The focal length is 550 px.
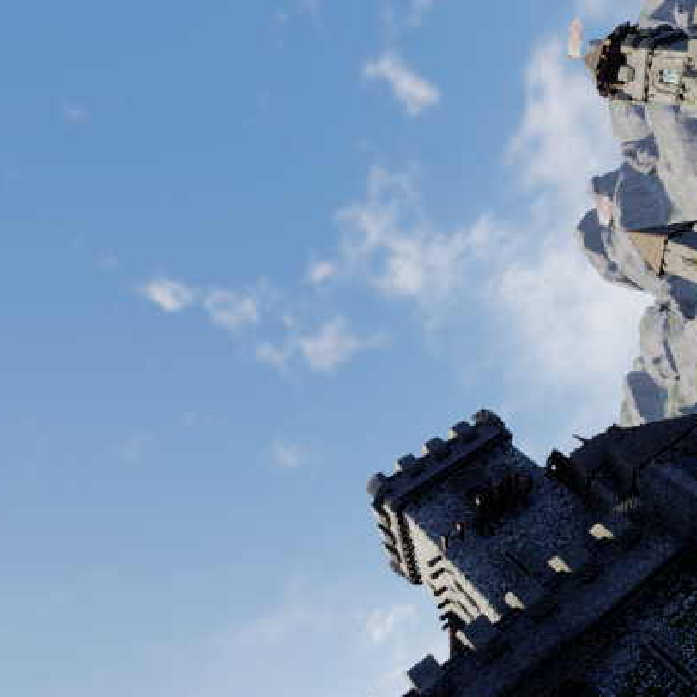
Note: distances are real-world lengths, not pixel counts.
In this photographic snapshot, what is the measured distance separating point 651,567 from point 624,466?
7.31 m

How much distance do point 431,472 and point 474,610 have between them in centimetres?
988

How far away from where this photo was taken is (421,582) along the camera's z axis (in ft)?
135

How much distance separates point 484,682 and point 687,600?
402 inches

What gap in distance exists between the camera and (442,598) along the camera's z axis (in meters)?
38.4

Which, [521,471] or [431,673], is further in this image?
[521,471]

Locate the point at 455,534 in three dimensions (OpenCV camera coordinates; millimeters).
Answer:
(7261, 12403, 34127)

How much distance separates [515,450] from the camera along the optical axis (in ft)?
127

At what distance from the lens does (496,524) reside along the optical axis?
33.9m

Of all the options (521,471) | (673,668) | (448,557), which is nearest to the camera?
(673,668)

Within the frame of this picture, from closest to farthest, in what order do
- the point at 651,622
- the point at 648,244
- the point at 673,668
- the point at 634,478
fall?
the point at 673,668 → the point at 651,622 → the point at 634,478 → the point at 648,244

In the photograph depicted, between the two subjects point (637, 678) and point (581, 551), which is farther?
point (581, 551)

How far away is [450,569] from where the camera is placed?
33084mm

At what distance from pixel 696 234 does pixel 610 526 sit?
1386 inches

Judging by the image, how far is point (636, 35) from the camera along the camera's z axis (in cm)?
6133

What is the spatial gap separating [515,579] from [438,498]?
8.07m

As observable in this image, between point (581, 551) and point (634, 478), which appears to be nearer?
point (581, 551)

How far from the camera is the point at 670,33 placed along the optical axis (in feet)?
203

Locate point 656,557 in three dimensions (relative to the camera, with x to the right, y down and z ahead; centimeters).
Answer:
(1504, 1013, 2368)

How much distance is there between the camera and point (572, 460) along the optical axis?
3578cm

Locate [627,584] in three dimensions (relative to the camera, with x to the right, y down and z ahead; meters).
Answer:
(13.21, 11.12, 22.96)

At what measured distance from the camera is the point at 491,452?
128 ft

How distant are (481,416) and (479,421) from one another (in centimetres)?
44
